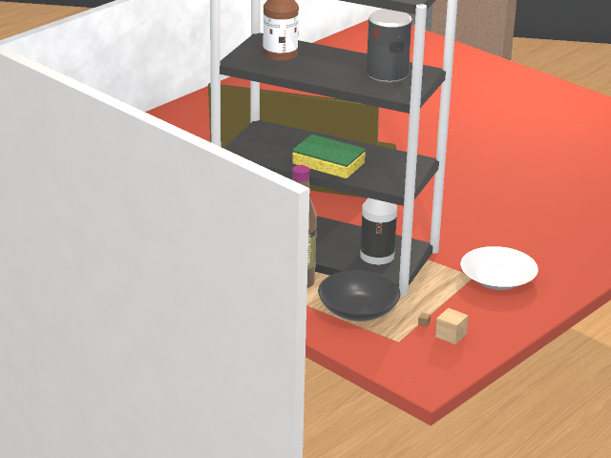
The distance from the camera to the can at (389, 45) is 2.64 m.
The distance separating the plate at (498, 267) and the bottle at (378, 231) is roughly 0.24 m.
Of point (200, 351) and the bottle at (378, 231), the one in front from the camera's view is point (200, 351).
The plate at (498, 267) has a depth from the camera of 2.87 m.
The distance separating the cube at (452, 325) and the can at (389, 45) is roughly 0.49 m.
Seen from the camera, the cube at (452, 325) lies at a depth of 2.64 m.
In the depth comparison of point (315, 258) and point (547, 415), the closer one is point (315, 258).
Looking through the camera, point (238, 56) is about 2.76 m away.
